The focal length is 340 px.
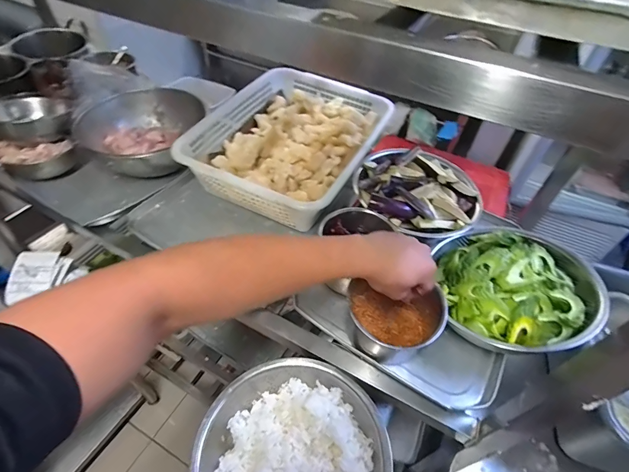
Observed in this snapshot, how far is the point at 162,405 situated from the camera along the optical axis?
1.39 meters

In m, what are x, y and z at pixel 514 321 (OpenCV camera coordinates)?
(0.280, 0.120, 0.482)

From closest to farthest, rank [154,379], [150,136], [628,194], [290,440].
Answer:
[290,440] → [150,136] → [154,379] → [628,194]

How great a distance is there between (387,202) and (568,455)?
22.07 inches

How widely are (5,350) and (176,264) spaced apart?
0.401ft

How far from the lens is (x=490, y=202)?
57.66 inches

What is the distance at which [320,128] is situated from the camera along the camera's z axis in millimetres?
818

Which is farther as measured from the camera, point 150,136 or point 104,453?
point 104,453

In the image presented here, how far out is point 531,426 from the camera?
644mm

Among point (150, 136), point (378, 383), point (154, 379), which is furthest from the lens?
point (154, 379)

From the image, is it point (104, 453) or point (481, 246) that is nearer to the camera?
point (481, 246)

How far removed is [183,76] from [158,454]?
6.566 ft

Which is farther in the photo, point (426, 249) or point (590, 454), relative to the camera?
point (590, 454)

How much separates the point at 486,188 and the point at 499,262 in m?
1.15

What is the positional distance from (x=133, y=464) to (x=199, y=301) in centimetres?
136.5

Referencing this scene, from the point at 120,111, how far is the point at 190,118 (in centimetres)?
17.7

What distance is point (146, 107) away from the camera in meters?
0.88

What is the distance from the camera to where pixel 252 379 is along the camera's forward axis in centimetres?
48.8

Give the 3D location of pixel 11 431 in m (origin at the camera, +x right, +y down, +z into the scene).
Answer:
(-0.179, 0.115, 0.203)

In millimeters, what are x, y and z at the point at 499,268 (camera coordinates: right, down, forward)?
(292, 51, 543)

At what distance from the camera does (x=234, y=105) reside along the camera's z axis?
808mm

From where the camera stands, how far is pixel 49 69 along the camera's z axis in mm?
857

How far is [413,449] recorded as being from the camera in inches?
32.99
